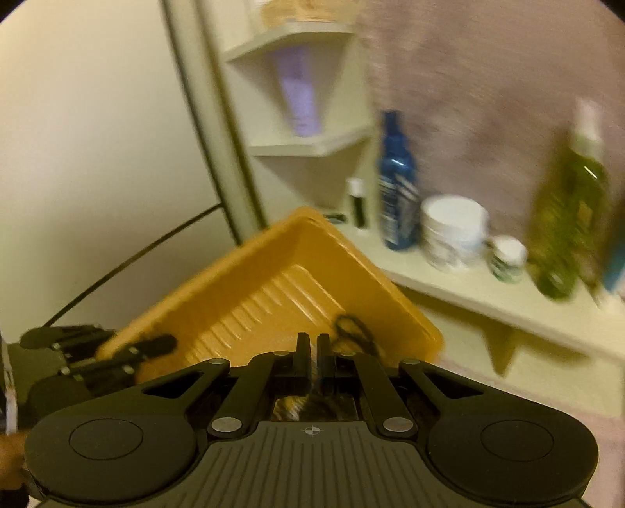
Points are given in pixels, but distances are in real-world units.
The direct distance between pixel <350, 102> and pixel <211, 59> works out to 28 cm.
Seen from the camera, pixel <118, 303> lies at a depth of 47 cm.
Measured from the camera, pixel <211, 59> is 39 cm away.
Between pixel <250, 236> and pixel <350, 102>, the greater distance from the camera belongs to pixel <250, 236>.
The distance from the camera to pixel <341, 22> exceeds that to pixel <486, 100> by 4 cm.
